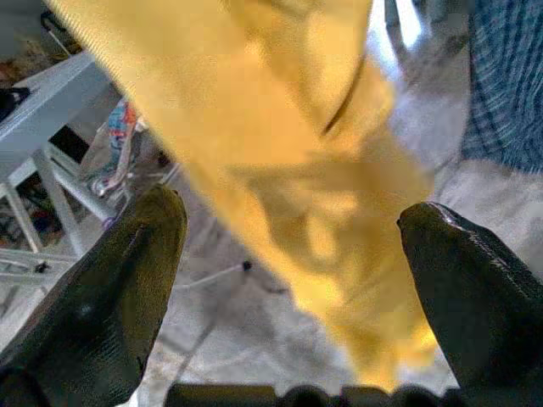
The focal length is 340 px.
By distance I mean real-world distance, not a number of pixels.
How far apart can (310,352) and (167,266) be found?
848 mm

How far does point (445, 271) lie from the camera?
0.081 metres

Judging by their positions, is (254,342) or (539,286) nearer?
(539,286)

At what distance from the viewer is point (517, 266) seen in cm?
6.7

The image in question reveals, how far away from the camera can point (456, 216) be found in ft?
0.287

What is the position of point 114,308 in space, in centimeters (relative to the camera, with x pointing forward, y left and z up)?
(6.0, 2.8, -1.9)

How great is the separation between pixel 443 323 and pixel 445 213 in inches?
1.09

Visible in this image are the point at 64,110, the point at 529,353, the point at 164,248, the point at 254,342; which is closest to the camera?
the point at 529,353

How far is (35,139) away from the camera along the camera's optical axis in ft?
1.818

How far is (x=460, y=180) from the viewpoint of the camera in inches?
37.84

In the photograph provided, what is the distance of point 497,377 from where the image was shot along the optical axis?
0.064m

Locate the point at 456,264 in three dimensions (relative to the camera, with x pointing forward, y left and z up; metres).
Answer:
(0.076, -0.041, -0.015)

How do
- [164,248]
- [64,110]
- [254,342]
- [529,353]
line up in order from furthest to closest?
1. [254,342]
2. [64,110]
3. [164,248]
4. [529,353]

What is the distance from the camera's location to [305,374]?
2.670 ft

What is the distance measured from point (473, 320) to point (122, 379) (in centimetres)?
7.2

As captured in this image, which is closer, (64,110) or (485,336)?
(485,336)

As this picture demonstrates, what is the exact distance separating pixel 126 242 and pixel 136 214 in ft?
0.036

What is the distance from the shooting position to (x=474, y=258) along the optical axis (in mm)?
71

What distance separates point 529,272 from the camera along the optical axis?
6.6 cm

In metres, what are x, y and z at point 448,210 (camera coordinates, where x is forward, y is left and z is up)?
(0.091, -0.047, -0.003)

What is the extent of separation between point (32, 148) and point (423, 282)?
64.0 cm

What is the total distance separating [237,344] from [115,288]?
958 mm

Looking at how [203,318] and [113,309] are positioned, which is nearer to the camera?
[113,309]
